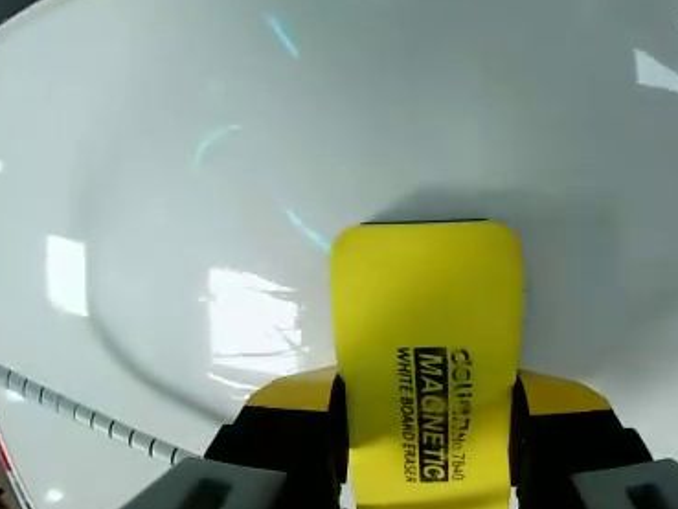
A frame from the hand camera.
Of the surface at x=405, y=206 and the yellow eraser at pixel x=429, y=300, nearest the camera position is the yellow eraser at pixel x=429, y=300.
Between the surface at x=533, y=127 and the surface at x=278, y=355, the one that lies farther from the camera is the surface at x=278, y=355.
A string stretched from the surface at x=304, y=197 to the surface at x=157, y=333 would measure three inches.
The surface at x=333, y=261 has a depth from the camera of four inches.
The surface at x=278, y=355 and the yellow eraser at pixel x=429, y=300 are three inches apart.
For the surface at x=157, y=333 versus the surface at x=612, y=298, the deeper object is the surface at x=157, y=333.
